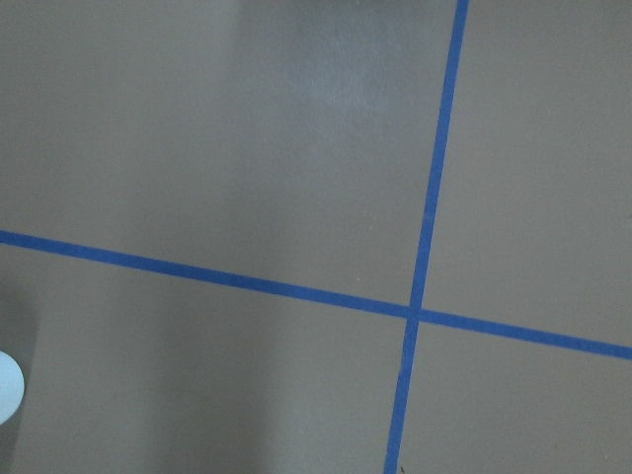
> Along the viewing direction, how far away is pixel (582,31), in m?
0.398 m
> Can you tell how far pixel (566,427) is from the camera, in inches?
14.4 in
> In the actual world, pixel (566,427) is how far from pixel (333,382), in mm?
192 mm
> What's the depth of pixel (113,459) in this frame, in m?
0.347 m
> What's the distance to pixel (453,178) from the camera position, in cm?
38.0 cm
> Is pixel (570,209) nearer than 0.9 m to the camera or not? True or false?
true
